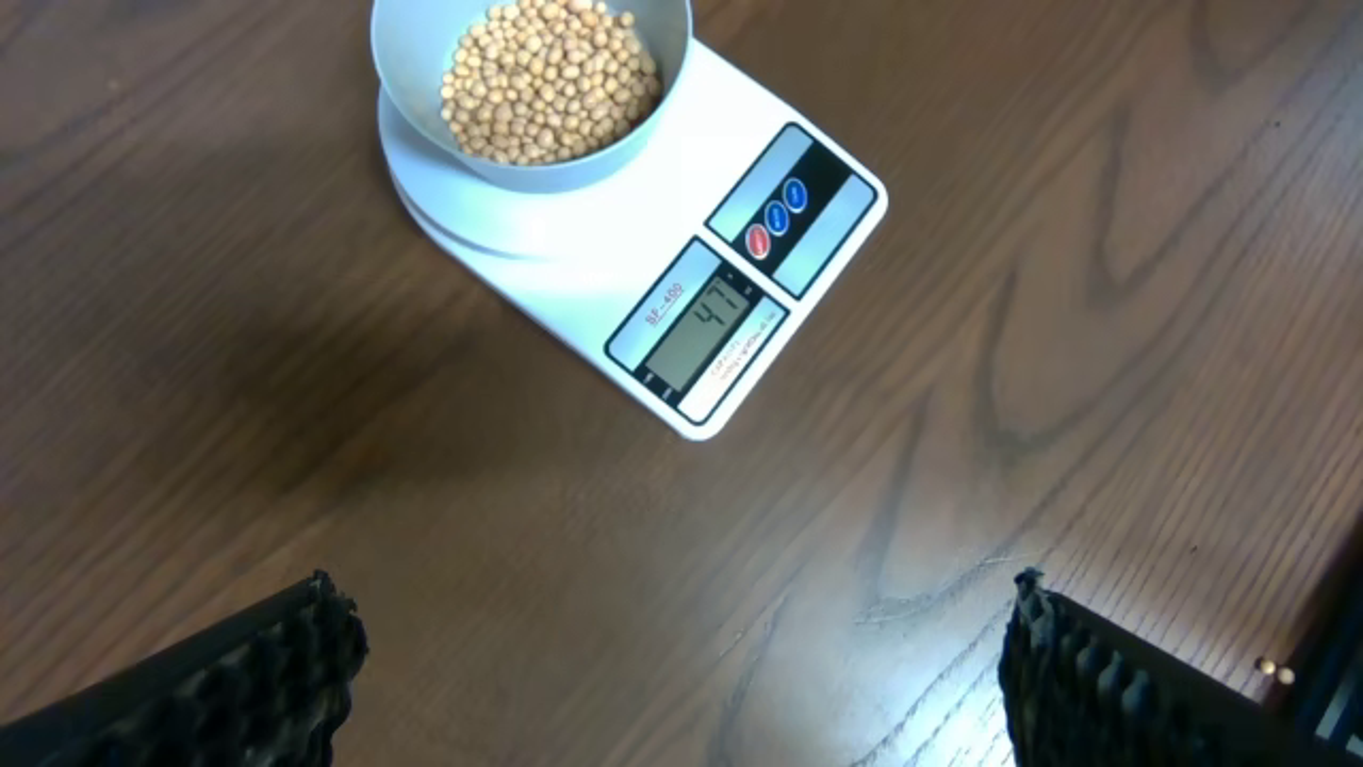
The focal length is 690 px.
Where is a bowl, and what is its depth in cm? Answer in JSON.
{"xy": [409, 52], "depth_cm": 26.9}
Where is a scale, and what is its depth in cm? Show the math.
Position in the image: (669, 265)
Opposite edges: (517, 305), (712, 52)
Size in pixels = sqrt((712 - 517)**2 + (305 - 52)**2) = 319 px
True size ~ 15.2 cm
Distance = focal length * true size / size in pixels = 690 * 15.2 / 319 = 32.9 cm
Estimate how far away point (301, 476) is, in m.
0.30
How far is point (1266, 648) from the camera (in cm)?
30.7
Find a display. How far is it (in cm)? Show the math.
Position in the image: (703, 329)
Opposite edges: (662, 378), (734, 288)
Size in pixels = sqrt((734 - 662)**2 + (378 - 288)**2) = 115 px
True size ~ 5.2 cm
Distance = focal length * true size / size in pixels = 690 * 5.2 / 115 = 31.2 cm
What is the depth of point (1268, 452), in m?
0.32
